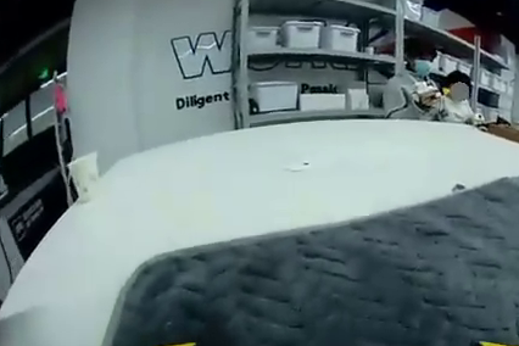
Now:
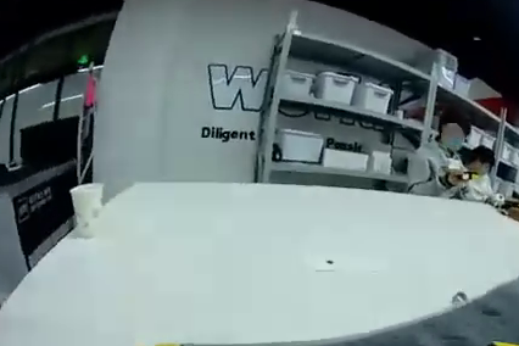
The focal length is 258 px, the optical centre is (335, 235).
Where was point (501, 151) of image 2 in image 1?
[479, 77]
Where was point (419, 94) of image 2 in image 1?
[387, 29]
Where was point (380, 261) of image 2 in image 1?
[355, 160]
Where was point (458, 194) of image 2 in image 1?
[437, 116]
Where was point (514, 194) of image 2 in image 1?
[499, 119]
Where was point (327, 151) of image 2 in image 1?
[303, 97]
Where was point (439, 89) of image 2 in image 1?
[406, 22]
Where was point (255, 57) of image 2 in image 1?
[216, 22]
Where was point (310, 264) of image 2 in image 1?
[289, 169]
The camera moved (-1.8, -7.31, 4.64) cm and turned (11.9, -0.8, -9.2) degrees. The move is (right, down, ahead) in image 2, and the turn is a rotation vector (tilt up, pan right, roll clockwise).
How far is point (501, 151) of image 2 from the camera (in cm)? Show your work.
In image 1: (479, 77)
Lens distortion: too large to triangulate
Depth ≈ 301.6 cm
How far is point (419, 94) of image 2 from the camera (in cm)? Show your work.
In image 1: (387, 29)
Lens distortion: too large to triangulate
Depth ≈ 275.0 cm
